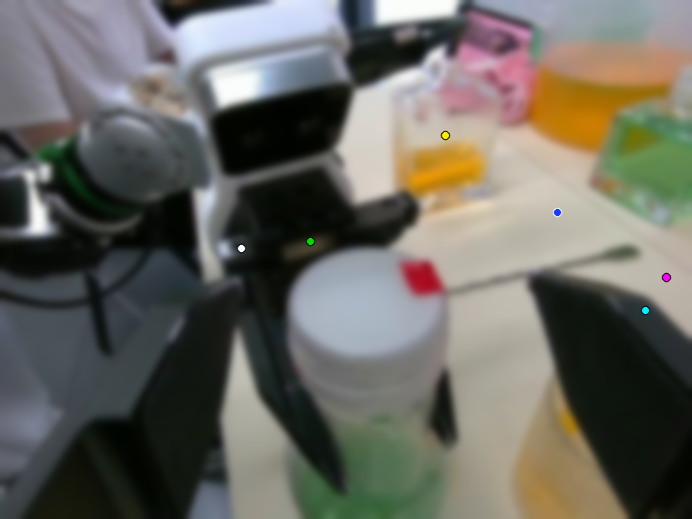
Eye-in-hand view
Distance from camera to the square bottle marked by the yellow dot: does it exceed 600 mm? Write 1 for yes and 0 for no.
0

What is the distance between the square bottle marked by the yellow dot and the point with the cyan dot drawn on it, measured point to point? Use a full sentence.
Taking depth into account, the square bottle marked by the yellow dot and the point with the cyan dot drawn on it are 357 mm apart.

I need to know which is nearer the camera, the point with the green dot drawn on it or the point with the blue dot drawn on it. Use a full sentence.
Of the point with the green dot drawn on it and the point with the blue dot drawn on it, the lower depth value goes to the point with the green dot drawn on it.

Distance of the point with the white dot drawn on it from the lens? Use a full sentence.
The camera's distance to the point with the white dot drawn on it comes out to 142 mm.

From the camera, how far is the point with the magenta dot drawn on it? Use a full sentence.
The point with the magenta dot drawn on it lies at roughly 345 mm from the camera.

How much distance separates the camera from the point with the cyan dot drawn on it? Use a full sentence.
The point with the cyan dot drawn on it has a depth from the camera of 71 mm.

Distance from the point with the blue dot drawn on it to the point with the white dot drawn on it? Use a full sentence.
The distance separating the point with the white dot drawn on it and the point with the blue dot drawn on it is roughly 383 mm.

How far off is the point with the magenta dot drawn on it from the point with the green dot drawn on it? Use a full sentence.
The estimated distance from the point with the magenta dot drawn on it to the point with the green dot drawn on it is 344 mm.

